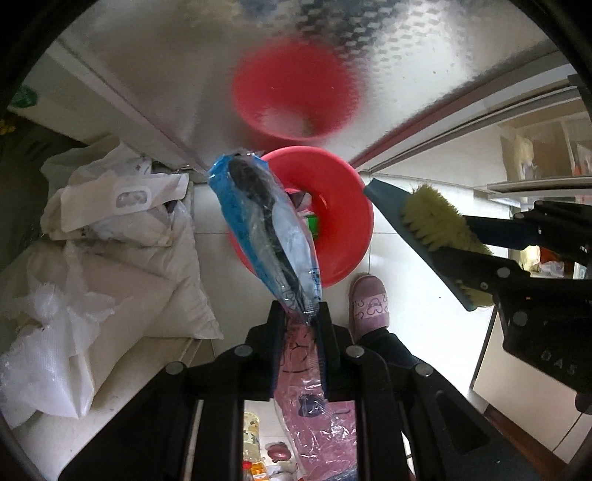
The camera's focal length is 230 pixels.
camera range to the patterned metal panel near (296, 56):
11.7 centimeters.
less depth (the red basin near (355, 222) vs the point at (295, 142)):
The point at (295, 142).
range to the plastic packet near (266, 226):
8.7 centimeters.
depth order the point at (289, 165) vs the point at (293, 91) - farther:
The point at (289, 165).
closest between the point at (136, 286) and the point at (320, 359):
The point at (320, 359).
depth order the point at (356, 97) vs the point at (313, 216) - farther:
The point at (313, 216).
